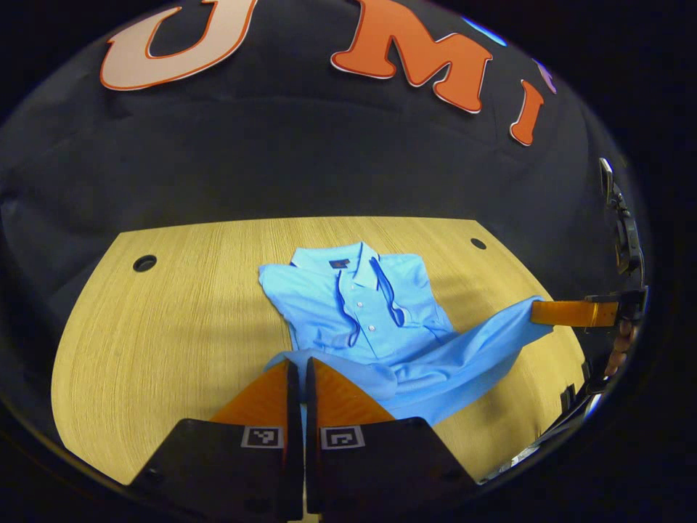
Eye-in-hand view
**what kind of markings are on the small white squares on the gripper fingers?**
Black-and-white fiducial tag patterns

**Give the depth of the spot at (369, 302) relative to the camera. Round it.**
37 cm

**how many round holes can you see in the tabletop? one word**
Two

**Find which of the light blue polo shirt at (360, 304) and the wooden table at (165, 342) lies farther from the camera.**
the light blue polo shirt

**Need depth of the spot at (392, 293) from the camera. Round it.**
38 cm

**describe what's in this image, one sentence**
A fisheye view from a gripper shows a light blue collared shirt on a wooden table, with orange-tipped grippers at the near edge and right side and large letters on a black backdrop behind.

